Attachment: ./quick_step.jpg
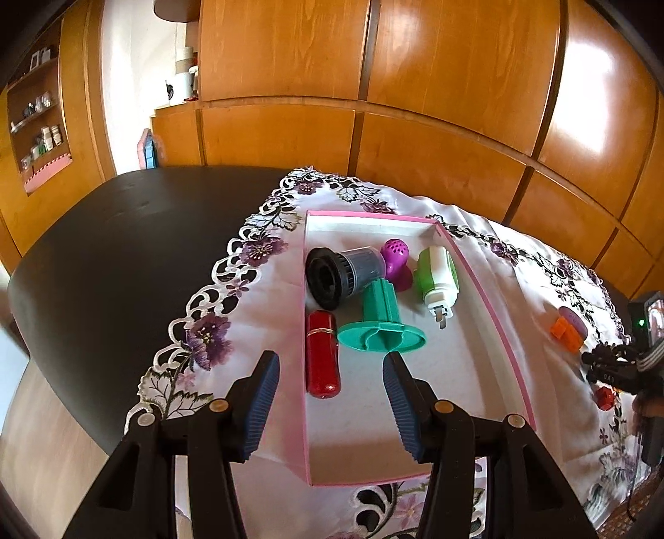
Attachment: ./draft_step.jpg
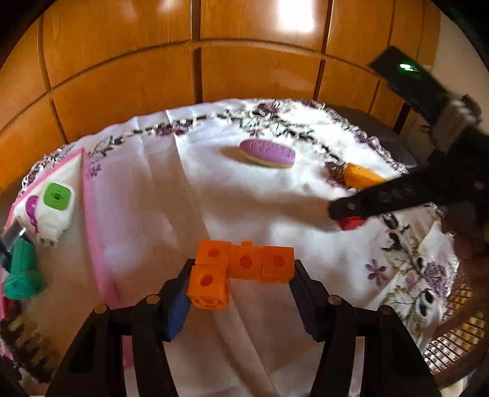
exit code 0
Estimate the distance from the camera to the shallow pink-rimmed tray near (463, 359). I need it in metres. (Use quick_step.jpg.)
0.219 m
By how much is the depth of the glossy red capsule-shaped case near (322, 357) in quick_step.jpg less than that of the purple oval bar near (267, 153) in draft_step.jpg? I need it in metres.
0.032 m
